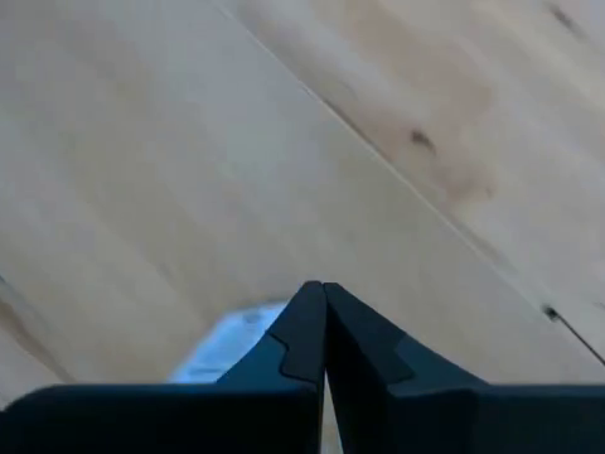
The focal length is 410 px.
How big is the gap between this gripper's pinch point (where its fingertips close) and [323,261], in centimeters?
8.4

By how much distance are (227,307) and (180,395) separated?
0.177 m

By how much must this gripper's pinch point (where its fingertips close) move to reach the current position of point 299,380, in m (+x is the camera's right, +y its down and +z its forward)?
(-0.006, 0.003, -0.051)

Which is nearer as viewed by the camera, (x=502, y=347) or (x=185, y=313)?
(x=502, y=347)

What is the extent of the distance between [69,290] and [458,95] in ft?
0.949

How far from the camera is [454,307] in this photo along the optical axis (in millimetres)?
187

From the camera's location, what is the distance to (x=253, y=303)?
204mm

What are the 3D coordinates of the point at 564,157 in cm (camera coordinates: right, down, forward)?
(18.6, -5.0, 29.7)

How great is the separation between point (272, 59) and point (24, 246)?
17.5cm

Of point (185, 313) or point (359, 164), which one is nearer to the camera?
point (359, 164)

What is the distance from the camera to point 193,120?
0.193m

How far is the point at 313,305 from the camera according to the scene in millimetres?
89

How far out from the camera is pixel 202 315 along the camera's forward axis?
0.211 metres

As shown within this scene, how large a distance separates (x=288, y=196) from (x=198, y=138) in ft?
0.169

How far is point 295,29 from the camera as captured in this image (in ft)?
1.030

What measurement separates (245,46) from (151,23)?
4.8 cm

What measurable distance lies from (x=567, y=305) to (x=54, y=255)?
1.170ft

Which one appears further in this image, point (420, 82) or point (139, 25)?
point (420, 82)

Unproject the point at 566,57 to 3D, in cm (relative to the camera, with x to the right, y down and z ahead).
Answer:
(18.0, -11.6, 28.5)

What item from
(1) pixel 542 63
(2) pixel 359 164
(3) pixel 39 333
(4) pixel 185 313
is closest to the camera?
(2) pixel 359 164

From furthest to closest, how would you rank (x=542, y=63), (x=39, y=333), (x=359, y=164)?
1. (x=39, y=333)
2. (x=542, y=63)
3. (x=359, y=164)

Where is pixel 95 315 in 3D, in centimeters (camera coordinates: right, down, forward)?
(-11.8, 5.1, 22.6)

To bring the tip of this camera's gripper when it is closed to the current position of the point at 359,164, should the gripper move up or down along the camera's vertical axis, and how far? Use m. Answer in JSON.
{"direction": "up", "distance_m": 0.047}

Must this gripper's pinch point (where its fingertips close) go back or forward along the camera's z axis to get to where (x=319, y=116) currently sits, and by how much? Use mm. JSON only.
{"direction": "forward", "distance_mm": 72}

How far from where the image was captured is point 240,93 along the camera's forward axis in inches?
7.34

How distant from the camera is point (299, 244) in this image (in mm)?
194

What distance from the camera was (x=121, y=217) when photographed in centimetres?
21.0
